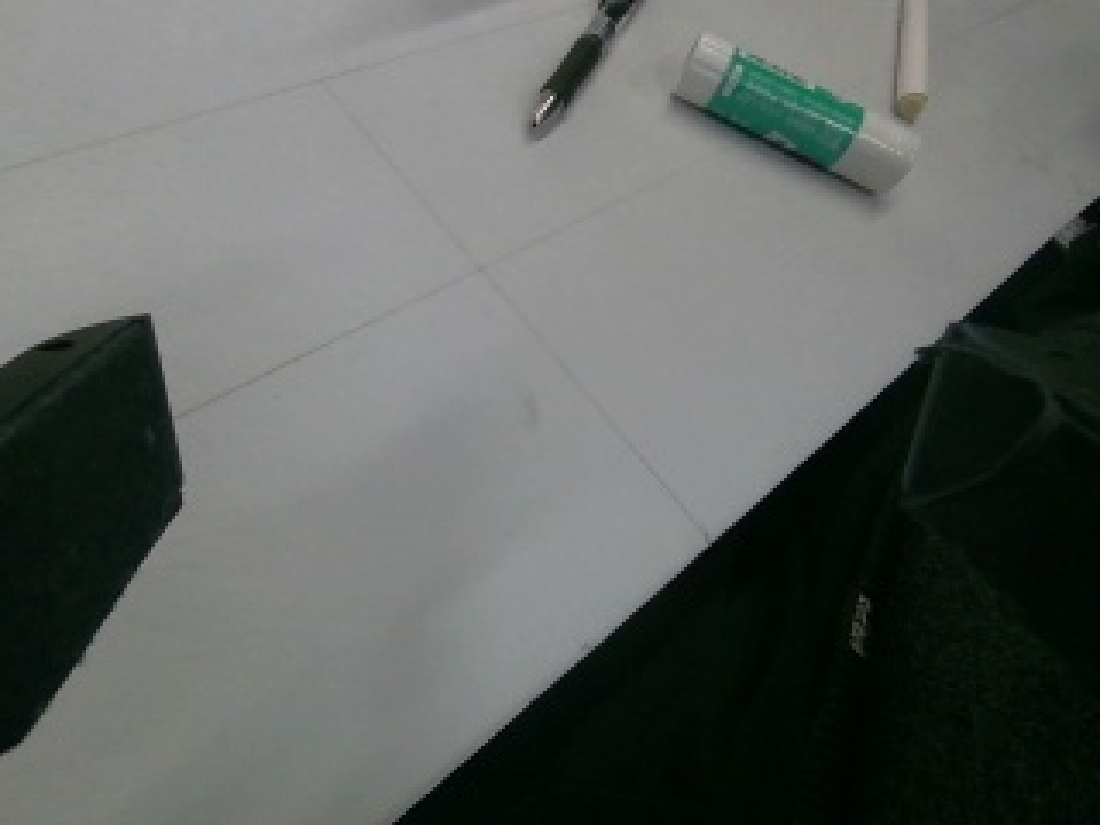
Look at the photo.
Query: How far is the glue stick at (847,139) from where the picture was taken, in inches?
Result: Around 11.3 in.
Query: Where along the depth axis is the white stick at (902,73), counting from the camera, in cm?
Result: Roughly 34.4 cm from the viewpoint.
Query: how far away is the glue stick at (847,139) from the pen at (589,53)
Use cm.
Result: Straight line: 10.5 cm.
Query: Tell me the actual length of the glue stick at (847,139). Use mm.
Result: close to 95 mm
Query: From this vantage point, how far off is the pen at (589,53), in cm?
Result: Estimated at 28.7 cm.
